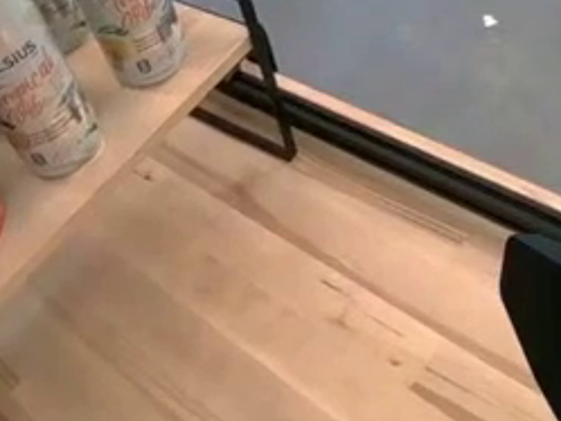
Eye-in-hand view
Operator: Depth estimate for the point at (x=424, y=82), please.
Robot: about 182.6 centimeters
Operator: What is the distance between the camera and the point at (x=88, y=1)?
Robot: about 43.4 centimeters
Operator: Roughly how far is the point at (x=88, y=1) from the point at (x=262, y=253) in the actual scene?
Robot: about 24.0 centimeters
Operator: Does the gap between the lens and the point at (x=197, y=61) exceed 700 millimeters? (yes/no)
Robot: no
